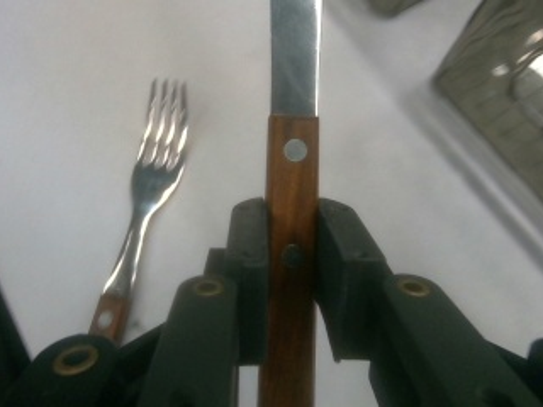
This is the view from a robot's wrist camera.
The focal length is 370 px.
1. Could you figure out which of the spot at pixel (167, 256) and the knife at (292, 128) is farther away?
spot at pixel (167, 256)
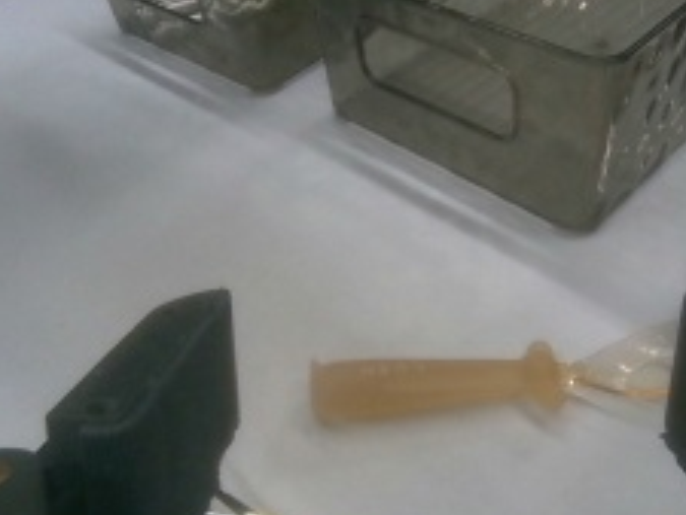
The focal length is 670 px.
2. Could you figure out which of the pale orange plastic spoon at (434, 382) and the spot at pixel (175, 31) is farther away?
spot at pixel (175, 31)
